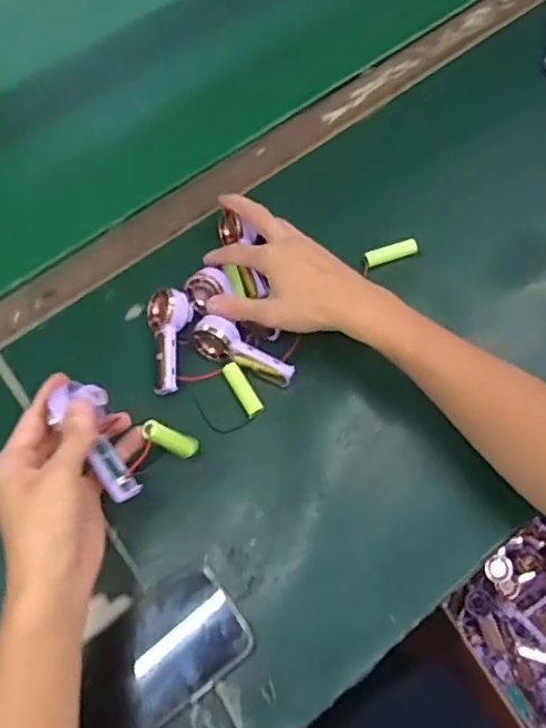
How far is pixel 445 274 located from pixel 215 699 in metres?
0.476

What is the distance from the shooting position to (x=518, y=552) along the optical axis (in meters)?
0.993

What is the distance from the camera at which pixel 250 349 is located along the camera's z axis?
53.0 cm

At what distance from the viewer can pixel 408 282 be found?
2.339 ft

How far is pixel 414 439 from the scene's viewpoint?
53.6 cm

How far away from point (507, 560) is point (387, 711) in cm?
48.5

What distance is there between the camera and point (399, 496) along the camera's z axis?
0.520 m

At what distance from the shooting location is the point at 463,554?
0.495m

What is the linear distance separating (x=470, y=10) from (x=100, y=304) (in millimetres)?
569

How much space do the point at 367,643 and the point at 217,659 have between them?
4.38 inches

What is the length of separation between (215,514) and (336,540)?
3.92 inches

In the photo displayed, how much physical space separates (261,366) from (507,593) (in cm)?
67.9

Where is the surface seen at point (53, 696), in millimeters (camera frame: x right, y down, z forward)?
(-125, 189, 366)

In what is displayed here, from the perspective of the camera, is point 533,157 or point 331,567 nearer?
point 331,567

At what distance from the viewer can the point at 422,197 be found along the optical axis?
0.685 m

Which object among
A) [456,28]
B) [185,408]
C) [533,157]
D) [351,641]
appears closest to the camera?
[351,641]

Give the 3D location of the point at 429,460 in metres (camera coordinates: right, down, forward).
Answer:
(0.133, 0.081, 0.528)

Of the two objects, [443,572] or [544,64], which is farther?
[544,64]

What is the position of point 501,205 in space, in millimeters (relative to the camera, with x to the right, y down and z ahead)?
(237, -164, 634)

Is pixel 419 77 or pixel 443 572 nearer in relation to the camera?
pixel 443 572

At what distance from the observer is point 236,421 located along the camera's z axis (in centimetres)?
53.6

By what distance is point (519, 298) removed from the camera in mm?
629

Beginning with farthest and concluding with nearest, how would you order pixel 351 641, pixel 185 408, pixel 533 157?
pixel 533 157
pixel 185 408
pixel 351 641
